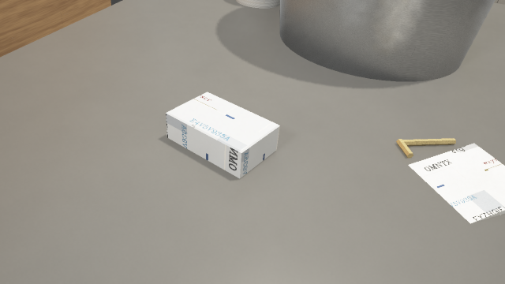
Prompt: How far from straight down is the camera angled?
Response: 55 deg.

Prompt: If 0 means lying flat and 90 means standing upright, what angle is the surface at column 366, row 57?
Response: 84 deg.

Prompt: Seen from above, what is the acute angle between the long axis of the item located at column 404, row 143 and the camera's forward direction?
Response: 78 deg.

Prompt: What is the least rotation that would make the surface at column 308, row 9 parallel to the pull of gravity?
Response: 6 deg.

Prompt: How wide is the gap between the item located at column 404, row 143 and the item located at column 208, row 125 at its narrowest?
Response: 84 millimetres.

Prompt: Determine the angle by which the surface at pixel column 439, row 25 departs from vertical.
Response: 6 deg.

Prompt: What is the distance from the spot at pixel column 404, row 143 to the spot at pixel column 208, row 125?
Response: 132 millimetres.

